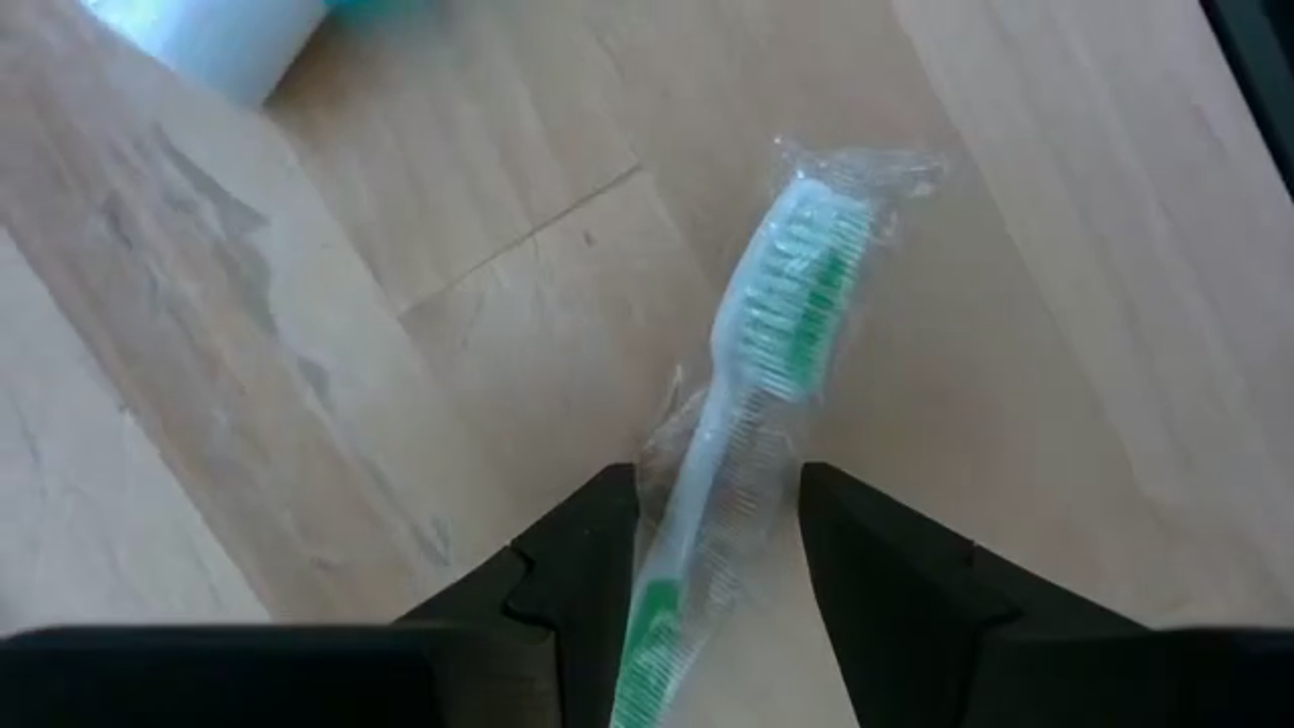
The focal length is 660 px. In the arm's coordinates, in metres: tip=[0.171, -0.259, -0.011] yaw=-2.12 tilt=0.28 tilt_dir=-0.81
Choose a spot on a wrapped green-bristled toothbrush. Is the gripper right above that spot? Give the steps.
Wrapped green-bristled toothbrush: at (779, 346)
Spot straight below the gripper: (712, 484)
Error right in the picture ~ 0.009 m
Error up in the picture ~ 0.023 m
Picture right, in the arm's axes = (cos(yaw), sin(yaw)) = (cos(-2.12), sin(-2.12)) = (-0.522, -0.853)
Picture up, in the arm's axes = (-sin(yaw), cos(yaw)) = (0.853, -0.522)
Move = error right * picture right + error up * picture up = 0.009 * (-0.522, -0.853) + 0.023 * (0.853, -0.522) = (0.015, -0.020) m
Target = tip + move = (0.171, -0.259) + (0.015, -0.020) = (0.186, -0.279) m
Length of the move = sqrt(0.015**2 + (-0.020)**2) = 0.025 m
Lined up (within 0.02 m)? 0.025 >= 0.02, so no
